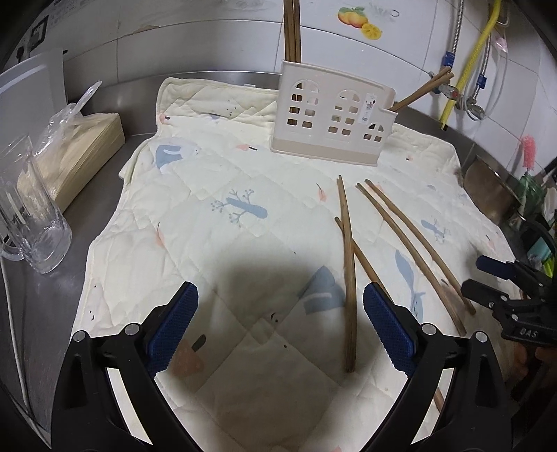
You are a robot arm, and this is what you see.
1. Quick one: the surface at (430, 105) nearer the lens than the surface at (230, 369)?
no
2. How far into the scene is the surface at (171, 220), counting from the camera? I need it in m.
0.191 meters
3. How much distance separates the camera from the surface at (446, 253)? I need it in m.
0.216 meters
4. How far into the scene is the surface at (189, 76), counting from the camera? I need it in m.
0.289 meters
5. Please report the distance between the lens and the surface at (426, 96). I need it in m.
0.365 meters
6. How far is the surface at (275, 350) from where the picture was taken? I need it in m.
0.127 meters
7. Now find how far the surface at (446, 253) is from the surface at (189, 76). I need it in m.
0.488 meters
